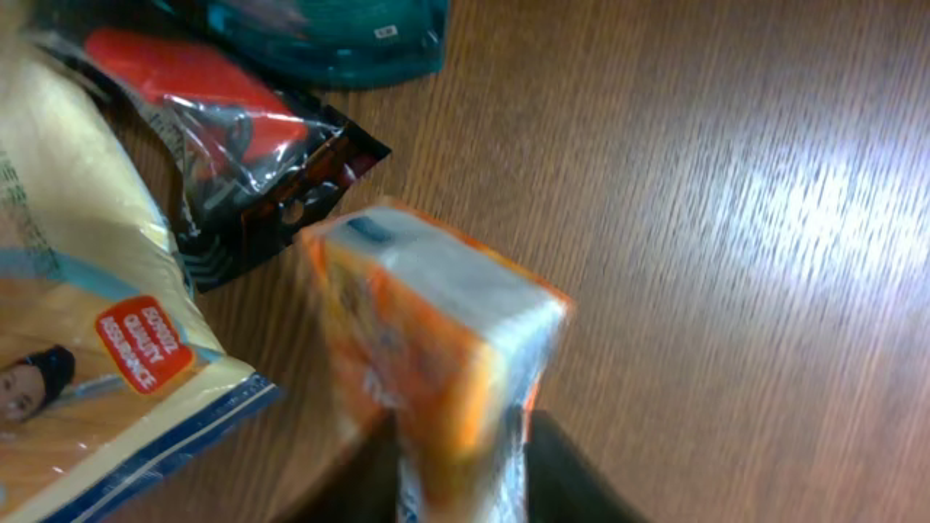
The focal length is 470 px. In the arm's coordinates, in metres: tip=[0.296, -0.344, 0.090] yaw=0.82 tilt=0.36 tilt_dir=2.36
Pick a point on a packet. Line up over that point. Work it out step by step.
Packet: pixel (272, 154)
Going straight down, the gripper lands at: (459, 329)
Error right in the image ≈ -0.068 m
Error up in the image ≈ 0.067 m
Image right, in the arm's axes = (cos(yaw), sin(yaw)) = (cos(0.82), sin(0.82)) = (0.682, 0.731)
Image up, in the arm's axes = (-sin(yaw), cos(yaw)) = (-0.731, 0.682)
Move = error right × image right + error up × image up = -0.068 × (0.682, 0.731) + 0.067 × (-0.731, 0.682) = (-0.095, -0.004) m
Target = tip + move = (0.296, -0.344) + (-0.095, -0.004) = (0.201, -0.348) m
Distance to move = √((-0.095)² + (-0.004)²) = 0.095 m
Lined up already (within 0.02 m)? 0.095 ≥ 0.02, so no
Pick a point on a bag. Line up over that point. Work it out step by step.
Bag: pixel (124, 390)
Going straight down, the gripper lands at: (459, 329)
Error right in the image ≈ -0.090 m
Error up in the image ≈ -0.002 m
Image right, in the arm's axes = (cos(yaw), sin(yaw)) = (cos(0.82), sin(0.82)) = (0.682, 0.731)
Image up, in the arm's axes = (-sin(yaw), cos(yaw)) = (-0.731, 0.682)
Move = error right × image right + error up × image up = -0.090 × (0.682, 0.731) + (-0.002) × (-0.731, 0.682) = (-0.060, -0.067) m
Target = tip + move = (0.296, -0.344) + (-0.060, -0.067) = (0.236, -0.411) m
Distance to move = √((-0.060)² + (-0.067)²) = 0.090 m
Lined up already (within 0.02 m)? 0.090 ≥ 0.02, so no
